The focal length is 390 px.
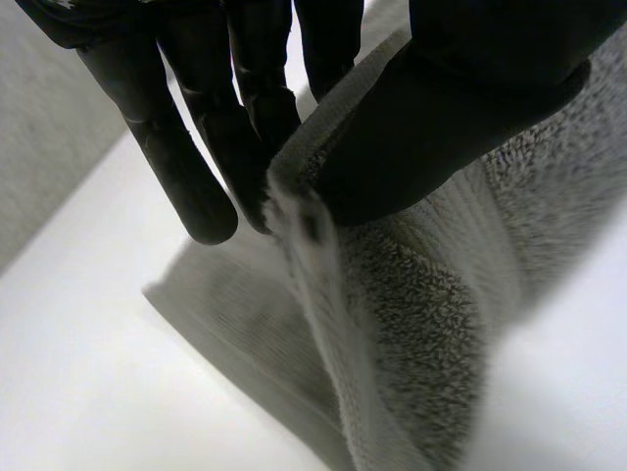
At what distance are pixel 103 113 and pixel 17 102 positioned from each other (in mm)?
114

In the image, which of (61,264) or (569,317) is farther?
(61,264)

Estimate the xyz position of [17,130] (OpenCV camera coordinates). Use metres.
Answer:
(-0.435, -0.159, 0.557)

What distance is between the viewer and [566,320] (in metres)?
0.225

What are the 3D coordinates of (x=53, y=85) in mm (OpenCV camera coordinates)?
(-394, -231, 575)

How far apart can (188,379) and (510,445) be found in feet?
0.802

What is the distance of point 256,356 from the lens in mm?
310

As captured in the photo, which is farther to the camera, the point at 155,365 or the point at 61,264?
the point at 61,264

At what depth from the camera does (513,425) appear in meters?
0.211

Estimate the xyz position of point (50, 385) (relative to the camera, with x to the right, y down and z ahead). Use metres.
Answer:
(-0.271, 0.150, 0.390)

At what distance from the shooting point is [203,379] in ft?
1.049

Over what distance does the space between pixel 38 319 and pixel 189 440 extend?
299 mm

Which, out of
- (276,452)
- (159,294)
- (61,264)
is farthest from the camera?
(61,264)

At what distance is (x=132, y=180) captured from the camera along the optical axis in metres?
0.546

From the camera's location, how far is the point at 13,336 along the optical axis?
1.549 feet

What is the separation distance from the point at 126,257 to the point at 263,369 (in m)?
0.245

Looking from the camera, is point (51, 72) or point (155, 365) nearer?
point (155, 365)

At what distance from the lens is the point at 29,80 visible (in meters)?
0.555

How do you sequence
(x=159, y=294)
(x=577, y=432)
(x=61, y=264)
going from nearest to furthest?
(x=577, y=432) → (x=159, y=294) → (x=61, y=264)

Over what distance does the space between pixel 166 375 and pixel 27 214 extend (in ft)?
1.422

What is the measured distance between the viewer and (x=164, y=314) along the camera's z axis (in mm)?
374

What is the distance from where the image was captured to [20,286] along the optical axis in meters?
0.537

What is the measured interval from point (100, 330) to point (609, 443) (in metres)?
0.430
